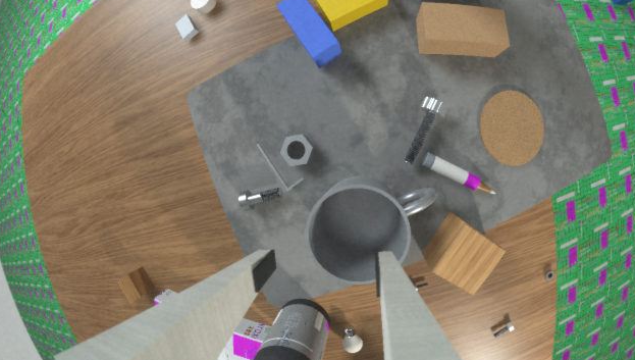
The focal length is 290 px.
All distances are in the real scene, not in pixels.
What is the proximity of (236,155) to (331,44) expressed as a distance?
0.557ft

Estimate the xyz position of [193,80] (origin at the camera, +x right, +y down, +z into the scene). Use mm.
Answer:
(-169, -128, 341)

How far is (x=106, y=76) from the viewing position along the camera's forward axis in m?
0.373

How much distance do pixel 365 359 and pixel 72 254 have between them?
586 mm

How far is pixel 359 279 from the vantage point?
0.797 feet

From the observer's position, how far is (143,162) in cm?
36.7

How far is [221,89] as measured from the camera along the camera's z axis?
0.334m

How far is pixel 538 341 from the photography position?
29.0cm

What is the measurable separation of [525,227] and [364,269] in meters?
0.213

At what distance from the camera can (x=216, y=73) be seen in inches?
13.14

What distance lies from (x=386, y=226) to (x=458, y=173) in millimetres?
99

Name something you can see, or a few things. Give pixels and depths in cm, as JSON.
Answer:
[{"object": "cube", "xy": [462, 254], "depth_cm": 24.5}, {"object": "nut", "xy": [288, 146], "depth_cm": 31.1}, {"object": "marker", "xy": [455, 173], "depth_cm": 28.0}, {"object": "hex key", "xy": [277, 173], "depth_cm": 32.7}, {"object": "bolt", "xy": [252, 199], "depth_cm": 32.1}, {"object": "bottle", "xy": [290, 355], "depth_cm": 23.2}]

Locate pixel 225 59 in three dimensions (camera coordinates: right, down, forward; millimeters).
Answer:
(-121, -149, 330)

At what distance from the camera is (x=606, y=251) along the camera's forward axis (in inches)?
33.49

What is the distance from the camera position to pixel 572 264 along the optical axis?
0.899 meters
